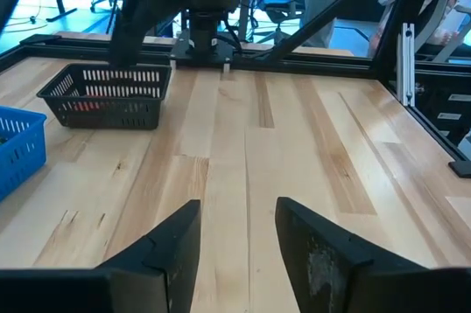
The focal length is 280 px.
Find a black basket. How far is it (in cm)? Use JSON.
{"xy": [129, 87], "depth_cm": 43.8}
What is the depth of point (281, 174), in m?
0.33
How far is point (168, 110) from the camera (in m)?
0.43
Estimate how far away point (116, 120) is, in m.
0.37
